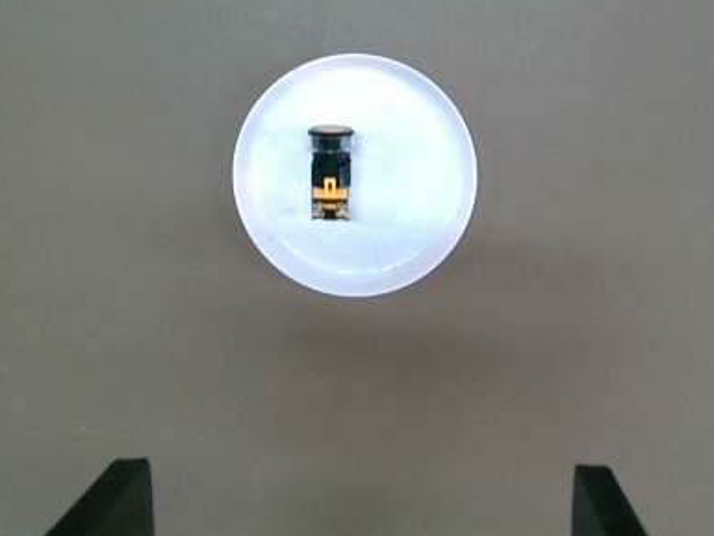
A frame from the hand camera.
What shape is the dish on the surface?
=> Round, like a circle.
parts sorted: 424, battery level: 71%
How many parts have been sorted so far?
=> 424 parts have been sorted so far.
What three-part shift, in the hand's frame, reaches the switch near 329,171?
=> 4.9 cm left, 5.4 cm up, 36.9 cm forward
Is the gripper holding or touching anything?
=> No, the gripper isn't holding or touching anything.
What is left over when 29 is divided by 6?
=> The remainder is 5, since 6 times 4 is 24.
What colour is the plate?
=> The plate is white.
